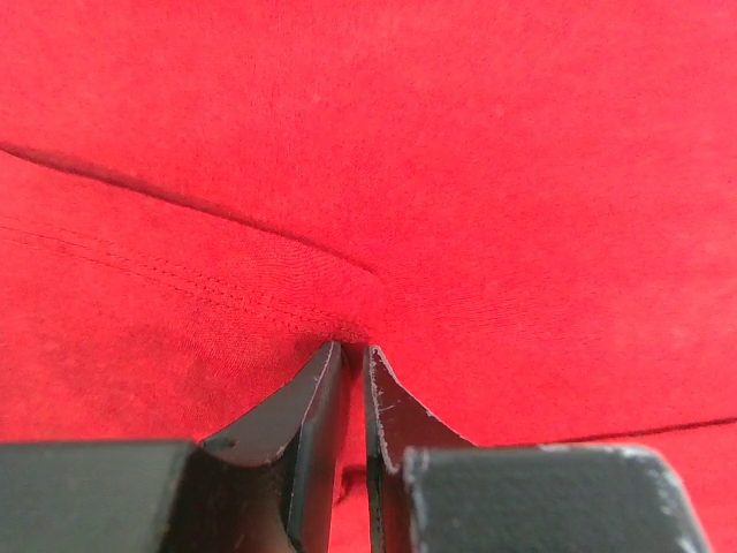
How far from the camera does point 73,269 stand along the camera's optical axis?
0.141 m

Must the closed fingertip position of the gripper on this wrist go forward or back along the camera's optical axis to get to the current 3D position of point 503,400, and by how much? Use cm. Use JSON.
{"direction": "forward", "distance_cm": 3.2}

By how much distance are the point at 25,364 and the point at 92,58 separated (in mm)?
98

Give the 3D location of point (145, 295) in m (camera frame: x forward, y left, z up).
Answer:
(0.147, 0.076, -0.005)

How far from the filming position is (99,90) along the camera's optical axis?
132 millimetres

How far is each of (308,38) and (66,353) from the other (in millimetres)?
128

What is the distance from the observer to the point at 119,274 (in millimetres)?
144

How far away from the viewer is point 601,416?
0.191 metres

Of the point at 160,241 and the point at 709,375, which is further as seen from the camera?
the point at 709,375

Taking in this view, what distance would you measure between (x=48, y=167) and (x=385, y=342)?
12.1 cm

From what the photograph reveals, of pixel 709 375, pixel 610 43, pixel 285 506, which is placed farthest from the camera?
pixel 709 375

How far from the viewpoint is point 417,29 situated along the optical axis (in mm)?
144

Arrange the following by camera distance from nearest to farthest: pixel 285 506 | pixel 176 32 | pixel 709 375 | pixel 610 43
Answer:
pixel 285 506 → pixel 176 32 → pixel 610 43 → pixel 709 375

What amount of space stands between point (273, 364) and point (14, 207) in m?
0.093

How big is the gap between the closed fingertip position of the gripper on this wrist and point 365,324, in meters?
0.018

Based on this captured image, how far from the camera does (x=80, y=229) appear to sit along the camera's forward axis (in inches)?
5.48

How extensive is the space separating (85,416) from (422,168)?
14.3cm

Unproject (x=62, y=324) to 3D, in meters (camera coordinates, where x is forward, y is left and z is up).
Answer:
(0.144, 0.101, -0.014)

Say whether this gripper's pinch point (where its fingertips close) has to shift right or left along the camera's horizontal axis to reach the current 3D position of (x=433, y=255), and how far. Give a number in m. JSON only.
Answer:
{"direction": "right", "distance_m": 0.029}

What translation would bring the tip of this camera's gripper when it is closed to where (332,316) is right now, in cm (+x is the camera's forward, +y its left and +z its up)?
(1.2, 0.7, 1.2)

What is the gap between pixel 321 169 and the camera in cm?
14.9

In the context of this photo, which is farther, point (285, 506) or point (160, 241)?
point (160, 241)

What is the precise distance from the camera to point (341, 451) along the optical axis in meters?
0.166

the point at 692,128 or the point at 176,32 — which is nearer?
the point at 176,32

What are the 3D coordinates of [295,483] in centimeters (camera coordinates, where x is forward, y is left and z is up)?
(7.0, 1.3, -3.2)

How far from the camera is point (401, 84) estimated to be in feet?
0.483

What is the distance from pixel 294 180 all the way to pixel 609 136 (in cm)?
11.6
